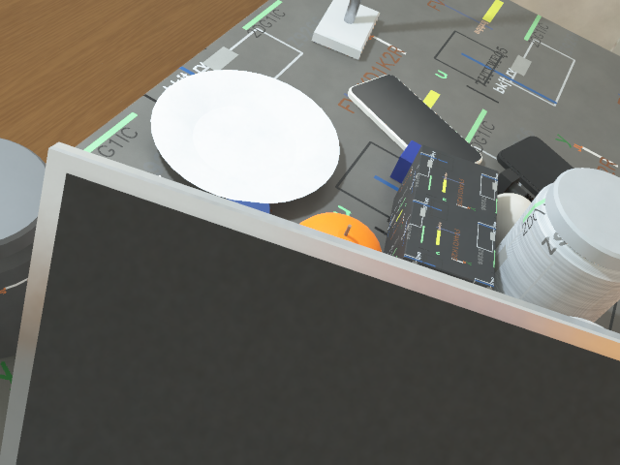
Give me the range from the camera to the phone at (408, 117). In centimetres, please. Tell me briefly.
Depth: 65.4 centimeters.
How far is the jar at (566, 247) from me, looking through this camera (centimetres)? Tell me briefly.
It's roughly 42.2 centimeters from the lens.
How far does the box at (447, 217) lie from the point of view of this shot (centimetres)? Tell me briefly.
48.7 centimeters or so.
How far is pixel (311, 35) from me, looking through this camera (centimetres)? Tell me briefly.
About 71.7 centimeters.
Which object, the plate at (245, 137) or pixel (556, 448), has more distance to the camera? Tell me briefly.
The plate at (245, 137) is the farther one.
